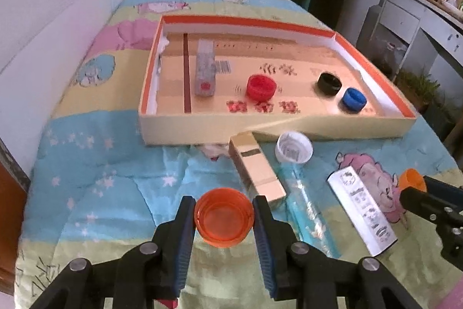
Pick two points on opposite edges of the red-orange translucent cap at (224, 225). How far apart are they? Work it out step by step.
True size ≈ 3.2 cm
Opposite edges: (224, 187), (224, 248)
Size in the image = 248 - 187 = 61 px
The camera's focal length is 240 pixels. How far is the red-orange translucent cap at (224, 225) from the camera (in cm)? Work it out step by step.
Distance = focal length · true size / size in the image = 240 · 3.2 / 61 = 12.6 cm
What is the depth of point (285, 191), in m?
0.165
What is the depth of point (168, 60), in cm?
26.9
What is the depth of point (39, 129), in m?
0.176
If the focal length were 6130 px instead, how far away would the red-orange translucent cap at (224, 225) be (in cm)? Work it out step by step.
Distance = focal length · true size / size in the image = 6130 · 3.2 / 61 = 321.6 cm
